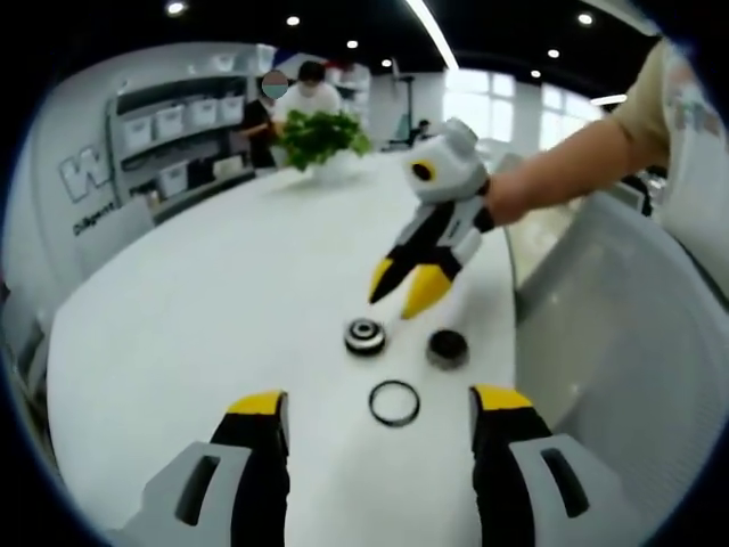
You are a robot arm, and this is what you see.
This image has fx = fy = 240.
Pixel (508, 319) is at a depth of 26.6 cm.
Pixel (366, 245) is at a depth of 42.5 cm.
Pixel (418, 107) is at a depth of 386.2 cm.
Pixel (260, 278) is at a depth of 35.4 cm.
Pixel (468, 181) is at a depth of 19.5 cm.
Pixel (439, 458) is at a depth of 14.8 cm.
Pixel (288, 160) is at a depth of 75.7 cm.
